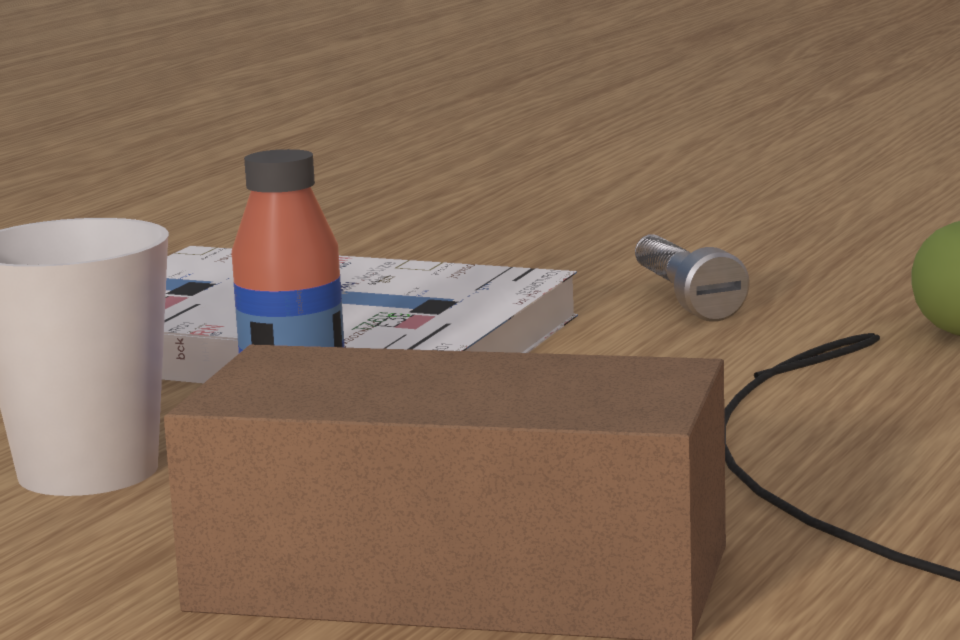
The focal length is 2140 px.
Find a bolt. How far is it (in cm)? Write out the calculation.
Position in the image: (698, 276)
Edges: (677, 299), (703, 248)
Size in pixels = sqrt((703 - 677)^2 + (299 - 248)^2) = 57 px
True size: about 3.0 cm
Depth = focal length * true size / size in pixels = 2140 * 3.0 / 57 = 112.6 cm
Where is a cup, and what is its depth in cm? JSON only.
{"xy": [82, 352], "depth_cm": 89.9}
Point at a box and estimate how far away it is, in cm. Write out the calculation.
Position in the image: (452, 489)
Edges: (170, 483), (724, 500)
Size in pixels = sqrt((724 - 170)^2 + (500 - 483)^2) = 554 px
True size: about 20.8 cm
Depth = focal length * true size / size in pixels = 2140 * 20.8 / 554 = 80.3 cm
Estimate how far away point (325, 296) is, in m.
0.935
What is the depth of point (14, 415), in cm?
91.9
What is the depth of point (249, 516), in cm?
77.8
